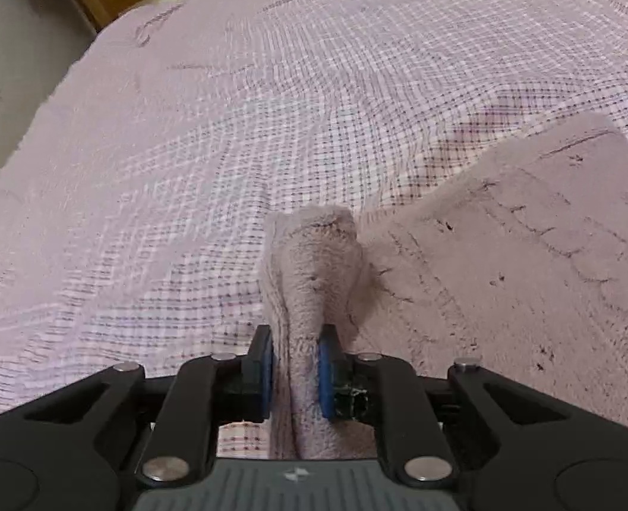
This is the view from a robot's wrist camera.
So which is further, point (2, 351) or point (230, 121)?
That's point (230, 121).
Locate a checked bedspread and estimate the distance from the camera (cm).
(300, 56), 45.0 centimeters
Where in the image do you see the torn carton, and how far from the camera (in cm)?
This image doesn't seem to have a torn carton in it.
How much is the distance from point (180, 353) to point (151, 220)?
~14.4 centimeters
